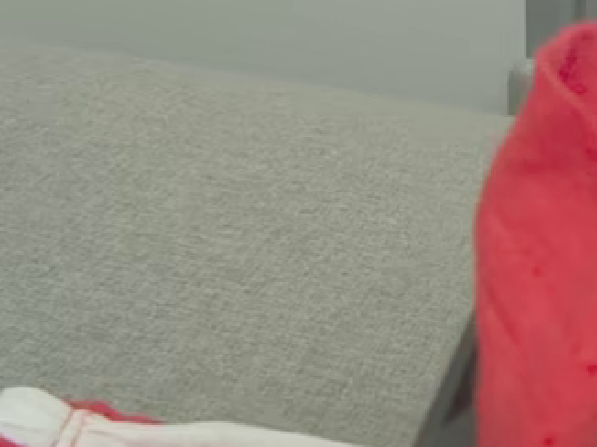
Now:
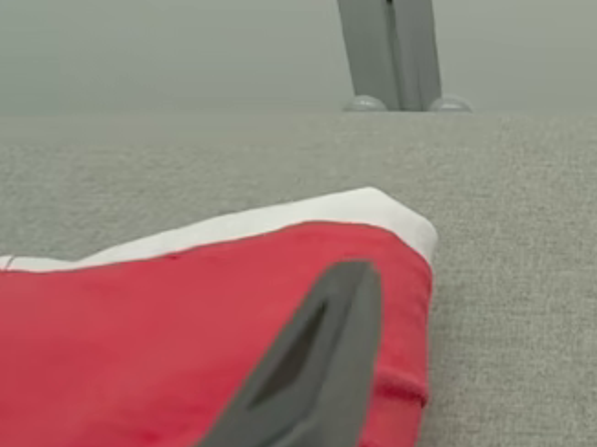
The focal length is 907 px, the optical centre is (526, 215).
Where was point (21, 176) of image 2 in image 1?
[139, 179]
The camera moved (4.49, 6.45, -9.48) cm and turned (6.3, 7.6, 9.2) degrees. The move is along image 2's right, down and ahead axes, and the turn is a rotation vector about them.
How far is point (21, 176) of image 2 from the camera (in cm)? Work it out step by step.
Same point in image 1: (139, 179)
Lens distortion: small
Corrected for the turn = (139, 179) rotated by (-6.3, -7.6, -9.2) degrees = (-8, 357)
Parallax in y = 357 - 176 = 181 px
Pixels from centre = 357 - 215 = 142 px
Depth = (focal length × move down - pixels from centre × move ahead) / parallax = (907 × 6.45 - 142 × (-9.48)) / 181 = (5850.15 - (-1346.16)) / 181 = 7196.31 / 181 = 39.8 cm
